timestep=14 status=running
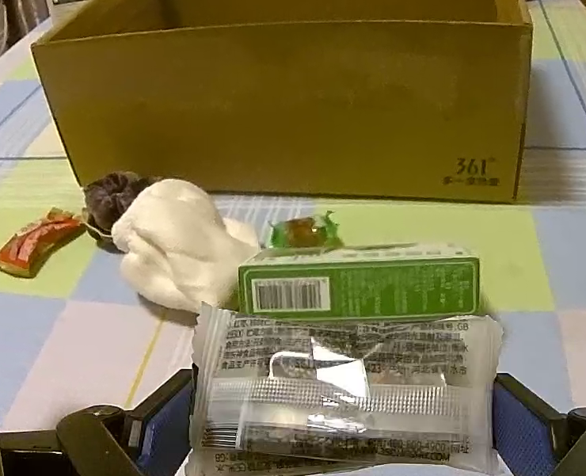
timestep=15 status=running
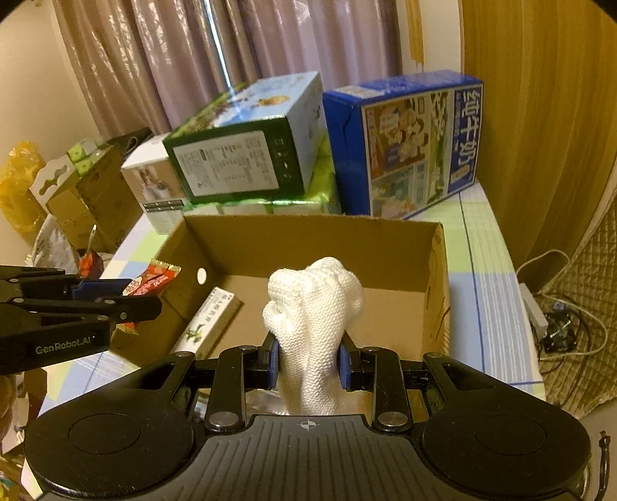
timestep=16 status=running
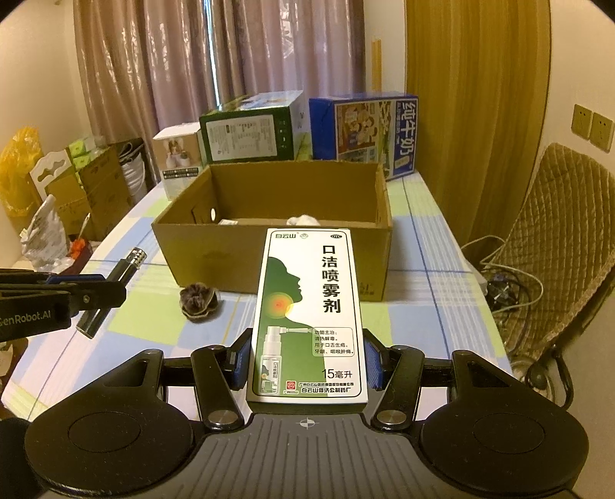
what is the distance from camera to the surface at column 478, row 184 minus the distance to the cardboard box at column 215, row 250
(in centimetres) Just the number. 40.0
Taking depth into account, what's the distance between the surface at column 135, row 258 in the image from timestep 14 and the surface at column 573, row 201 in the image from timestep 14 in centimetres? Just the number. 29.8
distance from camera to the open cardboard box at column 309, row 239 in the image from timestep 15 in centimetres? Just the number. 36.0
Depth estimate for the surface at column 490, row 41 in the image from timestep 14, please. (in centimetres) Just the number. 31.8
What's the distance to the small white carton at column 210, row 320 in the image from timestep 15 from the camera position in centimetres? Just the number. 36.7
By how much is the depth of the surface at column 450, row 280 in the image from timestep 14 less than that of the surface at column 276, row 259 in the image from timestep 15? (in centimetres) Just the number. 13.5
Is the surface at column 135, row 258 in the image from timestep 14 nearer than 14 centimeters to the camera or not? no
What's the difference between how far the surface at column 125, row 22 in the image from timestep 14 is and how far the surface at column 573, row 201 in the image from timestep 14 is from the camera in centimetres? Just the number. 12.8
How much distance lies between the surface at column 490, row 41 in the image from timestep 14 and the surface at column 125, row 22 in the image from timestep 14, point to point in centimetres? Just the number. 34.8
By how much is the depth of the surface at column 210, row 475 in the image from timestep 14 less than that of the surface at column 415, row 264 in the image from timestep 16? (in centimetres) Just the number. 36.6
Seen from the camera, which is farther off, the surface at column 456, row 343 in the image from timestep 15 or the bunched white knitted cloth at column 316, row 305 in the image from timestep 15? surface at column 456, row 343 in the image from timestep 15
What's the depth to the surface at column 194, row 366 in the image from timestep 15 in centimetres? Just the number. 8.4
